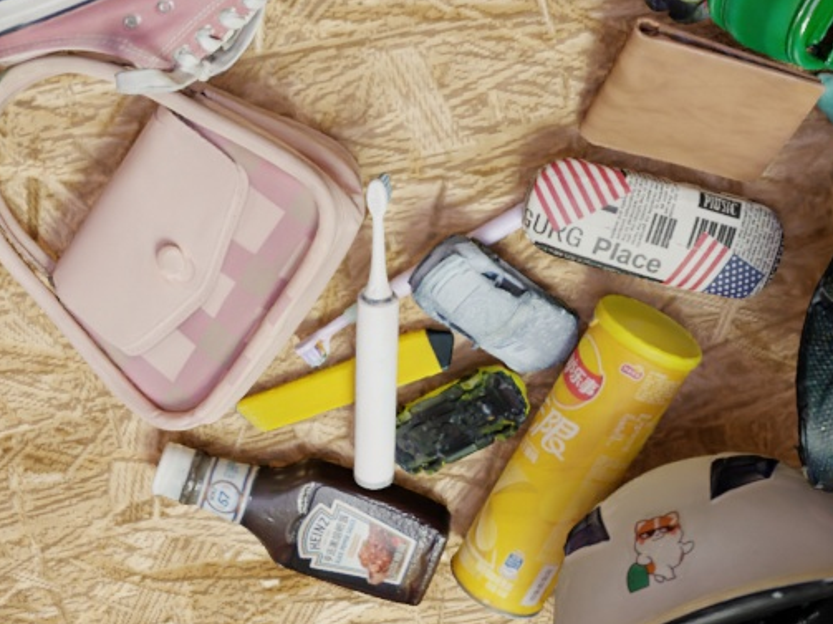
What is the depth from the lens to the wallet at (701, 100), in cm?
88.0
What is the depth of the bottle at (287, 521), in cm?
100.6
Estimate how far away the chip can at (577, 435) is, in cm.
96.8
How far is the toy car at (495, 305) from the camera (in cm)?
94.2
